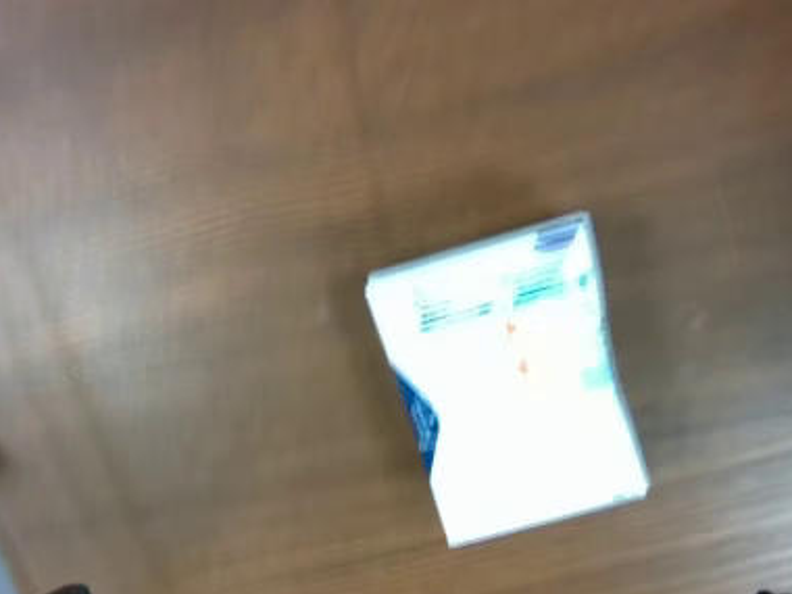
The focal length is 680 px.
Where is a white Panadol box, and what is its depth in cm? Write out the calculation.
Pixel: (490, 309)
Endpoints: (475, 244), (548, 520)
Size in pixels = √((548 - 475)² + (520 - 244)²) = 285 px
Physical size ≈ 11.0 cm
Depth = focal length · physical size / size in pixels = 680 · 11.0 / 285 = 26.2 cm
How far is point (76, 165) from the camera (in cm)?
27.3
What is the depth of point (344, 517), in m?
0.305
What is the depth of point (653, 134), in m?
0.265
